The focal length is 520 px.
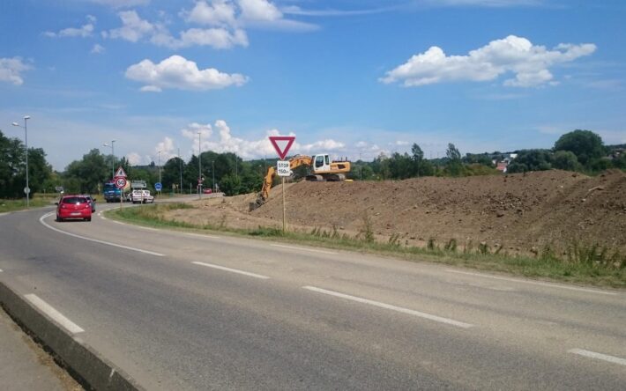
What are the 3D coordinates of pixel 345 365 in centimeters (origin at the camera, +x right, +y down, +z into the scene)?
(32, 171, 521)

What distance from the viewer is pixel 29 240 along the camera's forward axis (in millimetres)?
20484

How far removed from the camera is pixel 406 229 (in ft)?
102

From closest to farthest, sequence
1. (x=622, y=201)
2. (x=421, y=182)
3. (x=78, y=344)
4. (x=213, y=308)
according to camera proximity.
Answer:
(x=78, y=344) → (x=213, y=308) → (x=622, y=201) → (x=421, y=182)

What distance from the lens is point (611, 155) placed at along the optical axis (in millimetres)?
69000

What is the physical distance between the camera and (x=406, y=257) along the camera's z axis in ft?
44.8

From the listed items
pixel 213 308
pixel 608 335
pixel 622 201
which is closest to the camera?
pixel 608 335

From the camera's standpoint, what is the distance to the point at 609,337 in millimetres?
6176

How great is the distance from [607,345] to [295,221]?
34.5 metres

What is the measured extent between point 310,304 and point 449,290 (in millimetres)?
2686

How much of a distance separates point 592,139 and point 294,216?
158 feet

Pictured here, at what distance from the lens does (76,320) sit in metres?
7.33

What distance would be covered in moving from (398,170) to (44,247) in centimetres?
5101

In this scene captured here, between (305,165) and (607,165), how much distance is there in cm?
2797

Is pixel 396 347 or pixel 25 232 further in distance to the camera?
pixel 25 232

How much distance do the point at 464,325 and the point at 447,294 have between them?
80.4 inches

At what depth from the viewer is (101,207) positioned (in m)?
60.3

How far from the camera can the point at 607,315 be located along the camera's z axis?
7293mm

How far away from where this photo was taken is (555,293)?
8.84 m

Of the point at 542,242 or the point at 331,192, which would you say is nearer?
the point at 542,242

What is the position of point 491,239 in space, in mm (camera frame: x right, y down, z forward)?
(8924, 2225, 26047)

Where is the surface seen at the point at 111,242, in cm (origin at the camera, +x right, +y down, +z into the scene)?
(-726, 170, 1878)
